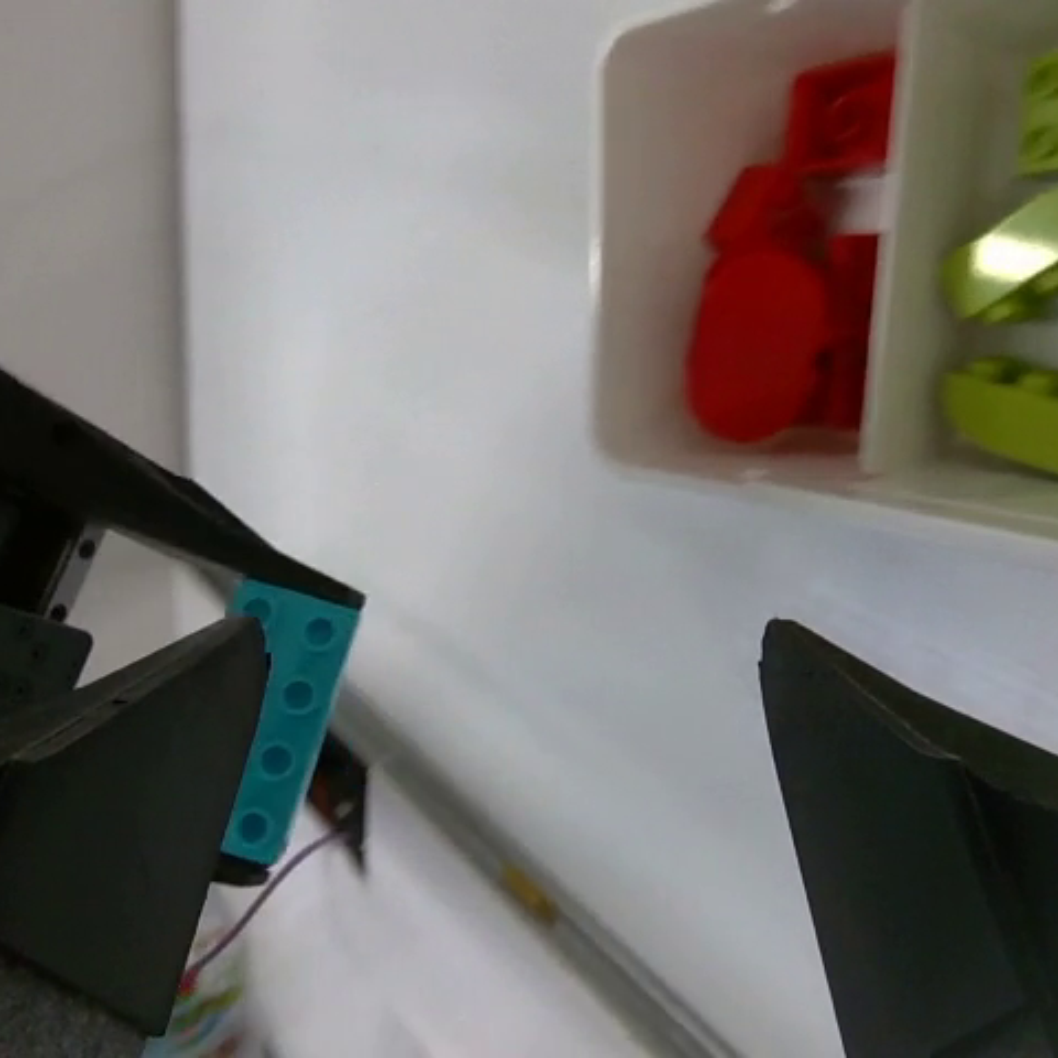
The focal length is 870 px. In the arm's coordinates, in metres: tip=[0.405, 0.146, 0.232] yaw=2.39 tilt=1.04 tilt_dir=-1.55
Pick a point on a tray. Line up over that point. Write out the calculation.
Tray: pixel (880, 474)
Spot straight below the gripper: (877, 535)
Error right in the image ≈ -0.017 m
Error up in the image ≈ 0.011 m
Image right, in the arm's axes = (cos(yaw), sin(yaw)) = (cos(2.39), sin(2.39)) = (-0.731, 0.683)
Image up, in the arm's axes = (-sin(yaw), cos(yaw)) = (-0.683, -0.731)
Move = error right × image right + error up × image up = -0.017 × (-0.731, 0.683) + 0.011 × (-0.683, -0.731) = (0.005, -0.020) m
Goal = tip + move = (0.405, 0.146) + (0.005, -0.020) = (0.410, 0.126) m
Length of the move = √(0.005² + (-0.020)²) = 0.021 m
Lined up before moving (within 0.02 m)? 0.021 ≥ 0.02, so no
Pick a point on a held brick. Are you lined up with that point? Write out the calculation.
Held brick: pixel (285, 717)
Spot straight below the gripper: (877, 535)
Error right in the image ≈ -0.079 m
Error up in the image ≈ -0.041 m
Image right, in the arm's axes = (cos(yaw), sin(yaw)) = (cos(2.39), sin(2.39)) = (-0.731, 0.683)
Image up, in the arm's axes = (-sin(yaw), cos(yaw)) = (-0.683, -0.731)
Move = error right × image right + error up × image up = -0.079 × (-0.731, 0.683) + (-0.041) × (-0.683, -0.731) = (0.086, -0.024) m
Goal = tip + move = (0.405, 0.146) + (0.086, -0.024) = (0.491, 0.122) m
Length of the move = √(0.086² + (-0.024)²) = 0.089 m
Lined up (within 0.02 m)? 0.089 ≥ 0.02, so no
